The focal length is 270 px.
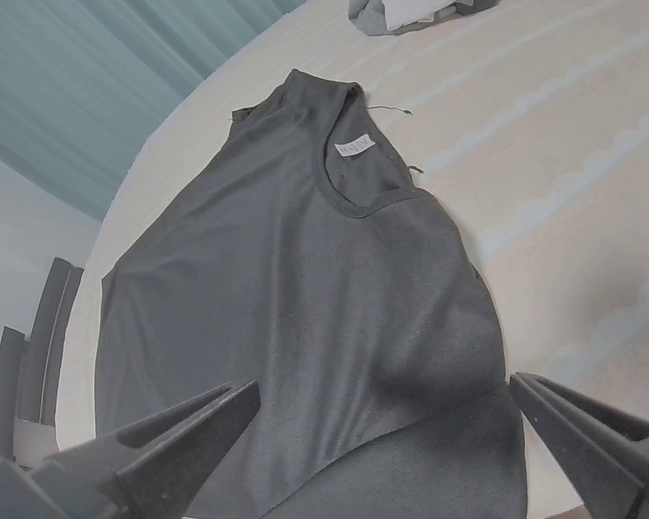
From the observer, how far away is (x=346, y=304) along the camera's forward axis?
16.5 centimetres

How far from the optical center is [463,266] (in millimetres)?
131

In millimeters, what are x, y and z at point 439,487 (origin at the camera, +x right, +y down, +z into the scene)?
(46, 102, 93)

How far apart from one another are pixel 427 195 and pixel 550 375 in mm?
125

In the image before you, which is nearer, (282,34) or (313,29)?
(313,29)

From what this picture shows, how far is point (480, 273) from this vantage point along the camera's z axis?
0.436 feet

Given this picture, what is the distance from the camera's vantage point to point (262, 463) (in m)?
0.15

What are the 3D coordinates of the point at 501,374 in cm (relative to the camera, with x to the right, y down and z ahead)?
(7.5, 5.2, 9.9)

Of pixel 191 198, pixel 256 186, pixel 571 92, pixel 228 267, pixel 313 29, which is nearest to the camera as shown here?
pixel 571 92

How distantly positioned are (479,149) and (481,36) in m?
0.17

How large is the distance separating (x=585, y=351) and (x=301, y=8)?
125.8 cm

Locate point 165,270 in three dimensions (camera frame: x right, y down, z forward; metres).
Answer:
(-0.216, 0.017, 0.353)

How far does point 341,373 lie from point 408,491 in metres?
0.07

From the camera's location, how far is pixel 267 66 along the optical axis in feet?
1.83

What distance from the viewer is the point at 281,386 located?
0.552 feet

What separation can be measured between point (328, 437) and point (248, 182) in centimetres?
26.3

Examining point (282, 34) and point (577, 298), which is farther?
point (282, 34)

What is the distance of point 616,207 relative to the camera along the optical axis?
3.72 inches

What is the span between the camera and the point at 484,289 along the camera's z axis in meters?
0.12

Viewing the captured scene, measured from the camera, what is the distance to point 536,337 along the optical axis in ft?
0.34

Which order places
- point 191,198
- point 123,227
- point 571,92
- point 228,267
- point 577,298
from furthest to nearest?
point 123,227
point 191,198
point 228,267
point 571,92
point 577,298

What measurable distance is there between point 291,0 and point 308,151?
1.42 meters

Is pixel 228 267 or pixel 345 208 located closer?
pixel 345 208
